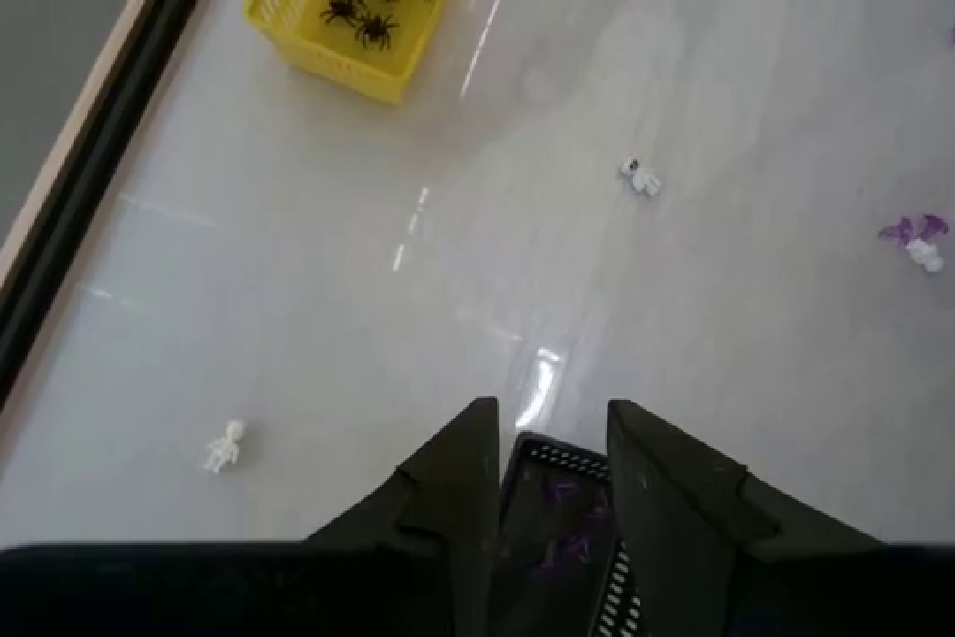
- remaining fingertip advance to the yellow basket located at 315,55: 311 mm.
- forward gap from the fingertips along the gripper's pointing direction to the small white skeleton located at 225,445: 214 mm.
- the small white skeleton located at 225,445 left/right of gripper: Left.
